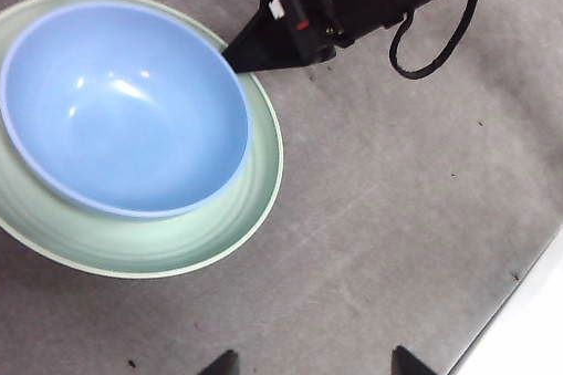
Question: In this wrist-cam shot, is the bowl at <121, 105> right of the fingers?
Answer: No.

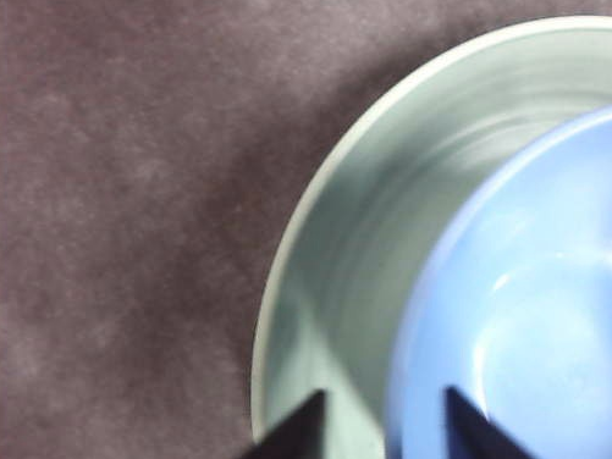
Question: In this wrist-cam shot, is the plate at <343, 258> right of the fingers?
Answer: No.

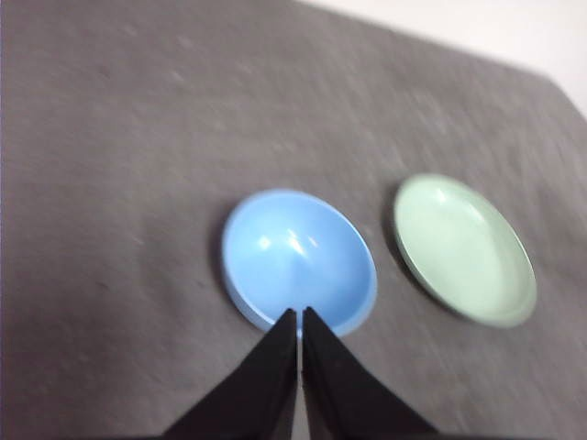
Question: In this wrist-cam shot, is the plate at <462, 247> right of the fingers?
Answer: Yes.

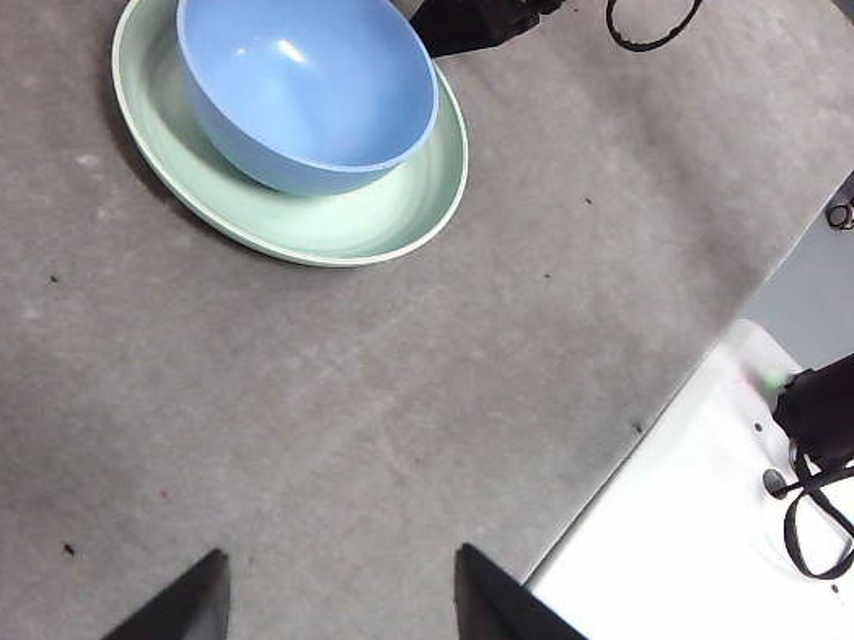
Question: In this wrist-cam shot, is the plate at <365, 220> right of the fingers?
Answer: Yes.

